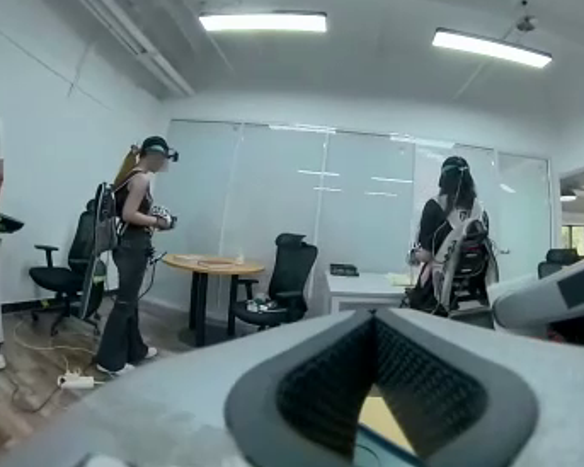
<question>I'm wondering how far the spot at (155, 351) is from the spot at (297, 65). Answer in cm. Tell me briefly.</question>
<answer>Between the spot at (297, 65) and the spot at (155, 351), the distance is 319.9 cm.</answer>
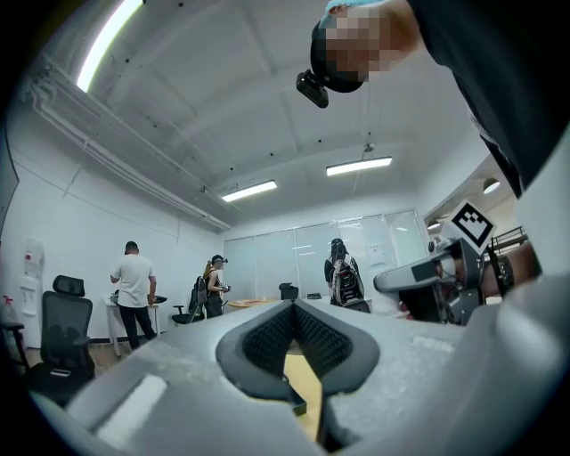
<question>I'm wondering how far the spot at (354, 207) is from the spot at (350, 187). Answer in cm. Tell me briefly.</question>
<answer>Between the spot at (350, 187) and the spot at (354, 207), the distance is 51.8 cm.</answer>
